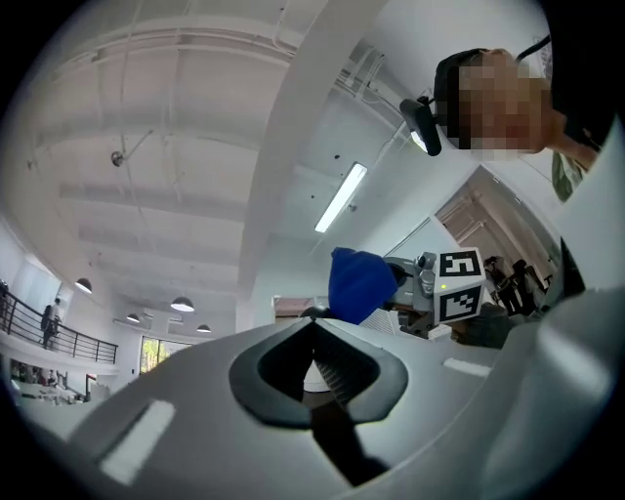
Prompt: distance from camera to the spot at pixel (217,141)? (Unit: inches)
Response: 62.7 in

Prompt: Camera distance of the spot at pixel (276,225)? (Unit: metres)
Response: 3.155 m

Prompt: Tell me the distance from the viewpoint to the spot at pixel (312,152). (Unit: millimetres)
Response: 2083 mm

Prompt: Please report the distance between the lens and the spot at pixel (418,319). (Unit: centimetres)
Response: 18.0 cm

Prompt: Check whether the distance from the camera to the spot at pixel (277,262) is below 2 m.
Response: no

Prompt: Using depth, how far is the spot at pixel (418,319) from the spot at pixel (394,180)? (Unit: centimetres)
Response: 283.0 cm

